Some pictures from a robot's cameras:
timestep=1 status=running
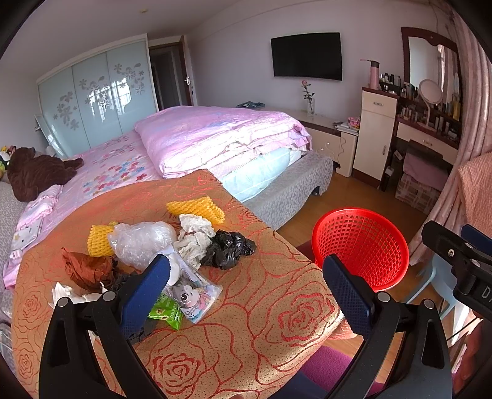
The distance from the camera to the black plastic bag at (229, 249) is 219mm.
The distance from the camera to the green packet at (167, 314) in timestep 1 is 151mm.
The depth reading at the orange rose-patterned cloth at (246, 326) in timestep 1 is 169mm.
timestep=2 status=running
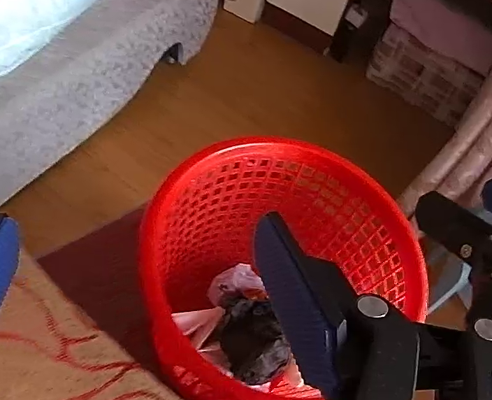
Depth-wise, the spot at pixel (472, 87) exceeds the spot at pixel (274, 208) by 964mm.
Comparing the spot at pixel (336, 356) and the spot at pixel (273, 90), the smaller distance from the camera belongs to the spot at pixel (336, 356).
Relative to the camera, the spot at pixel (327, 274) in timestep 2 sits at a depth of 96mm.
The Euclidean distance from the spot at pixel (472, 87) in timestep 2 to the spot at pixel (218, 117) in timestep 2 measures 928mm.
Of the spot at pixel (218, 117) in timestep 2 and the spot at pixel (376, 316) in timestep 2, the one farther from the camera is the spot at pixel (218, 117) in timestep 2.
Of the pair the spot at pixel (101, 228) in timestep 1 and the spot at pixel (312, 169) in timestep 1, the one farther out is the spot at pixel (312, 169) in timestep 1.
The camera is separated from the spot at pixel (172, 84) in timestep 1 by 3232mm.
